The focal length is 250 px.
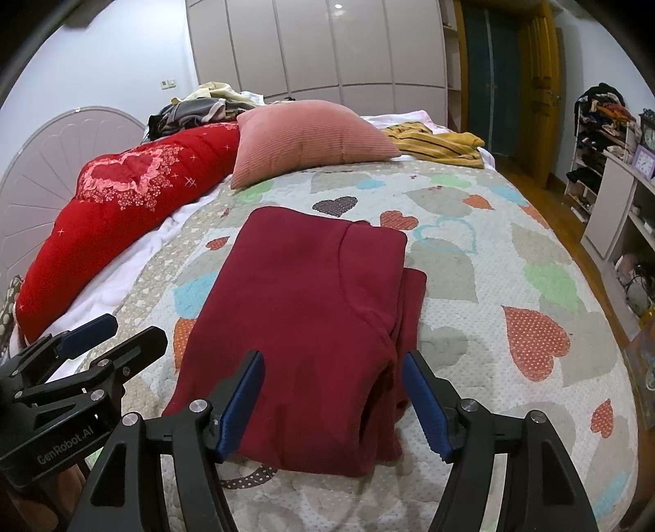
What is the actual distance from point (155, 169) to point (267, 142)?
307 millimetres

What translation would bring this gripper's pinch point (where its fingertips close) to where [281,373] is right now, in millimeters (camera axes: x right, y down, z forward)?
(-33, 19, 30)

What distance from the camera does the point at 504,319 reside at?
0.709ft

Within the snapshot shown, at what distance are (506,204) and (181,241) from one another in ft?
2.06

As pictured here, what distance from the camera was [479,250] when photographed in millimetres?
294

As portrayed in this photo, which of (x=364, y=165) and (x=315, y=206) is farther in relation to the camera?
(x=364, y=165)

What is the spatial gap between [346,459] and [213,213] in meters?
0.51

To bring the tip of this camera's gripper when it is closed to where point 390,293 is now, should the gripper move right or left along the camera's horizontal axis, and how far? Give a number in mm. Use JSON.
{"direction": "right", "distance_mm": 47}

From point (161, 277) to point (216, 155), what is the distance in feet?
1.44

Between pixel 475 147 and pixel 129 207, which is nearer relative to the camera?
pixel 129 207

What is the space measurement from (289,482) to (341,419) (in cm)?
8.5

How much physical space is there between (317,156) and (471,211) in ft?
1.19

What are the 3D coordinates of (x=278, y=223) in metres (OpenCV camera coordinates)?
(-0.057, -0.074, 0.272)

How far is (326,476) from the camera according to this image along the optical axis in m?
0.15

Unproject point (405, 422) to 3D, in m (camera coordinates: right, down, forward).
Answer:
(0.060, 0.104, 0.171)

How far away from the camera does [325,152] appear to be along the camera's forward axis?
528 millimetres

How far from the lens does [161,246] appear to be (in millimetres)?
419

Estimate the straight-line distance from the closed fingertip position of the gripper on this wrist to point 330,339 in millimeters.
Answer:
41

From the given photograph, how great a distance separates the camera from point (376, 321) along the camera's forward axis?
0.569 ft

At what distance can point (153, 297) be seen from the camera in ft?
1.05

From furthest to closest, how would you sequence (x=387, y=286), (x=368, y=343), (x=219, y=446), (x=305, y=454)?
(x=387, y=286), (x=368, y=343), (x=305, y=454), (x=219, y=446)

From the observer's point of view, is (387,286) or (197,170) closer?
(387,286)

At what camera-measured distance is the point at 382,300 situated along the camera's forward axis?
0.626 ft

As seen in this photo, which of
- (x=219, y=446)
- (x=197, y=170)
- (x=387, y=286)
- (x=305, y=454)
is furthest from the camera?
(x=197, y=170)

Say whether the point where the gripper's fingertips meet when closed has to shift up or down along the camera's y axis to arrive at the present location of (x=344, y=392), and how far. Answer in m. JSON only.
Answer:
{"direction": "down", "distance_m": 0.023}

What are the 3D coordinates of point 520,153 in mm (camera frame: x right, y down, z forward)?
(2188, -1556, 1937)

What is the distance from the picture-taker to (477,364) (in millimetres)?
191
